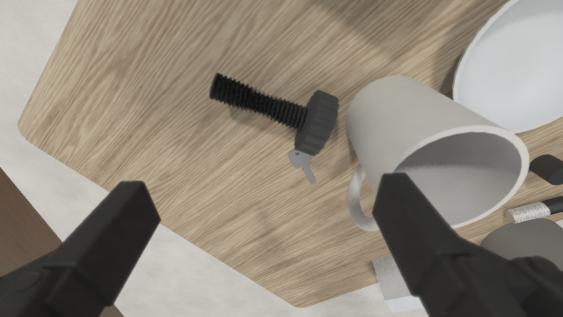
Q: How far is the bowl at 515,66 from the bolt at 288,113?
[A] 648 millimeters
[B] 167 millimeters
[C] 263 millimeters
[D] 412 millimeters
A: [B]
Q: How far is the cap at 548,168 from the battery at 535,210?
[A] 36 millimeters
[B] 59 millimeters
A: [B]
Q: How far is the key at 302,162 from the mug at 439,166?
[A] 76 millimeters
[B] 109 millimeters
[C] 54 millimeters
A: [B]
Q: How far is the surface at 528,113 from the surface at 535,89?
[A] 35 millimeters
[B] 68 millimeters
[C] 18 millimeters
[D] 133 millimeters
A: [C]
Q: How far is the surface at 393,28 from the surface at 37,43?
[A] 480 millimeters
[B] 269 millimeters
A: [B]
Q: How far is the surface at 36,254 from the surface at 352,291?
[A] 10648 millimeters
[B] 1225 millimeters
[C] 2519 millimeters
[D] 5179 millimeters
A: [C]
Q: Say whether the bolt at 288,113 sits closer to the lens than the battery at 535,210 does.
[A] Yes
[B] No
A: [A]
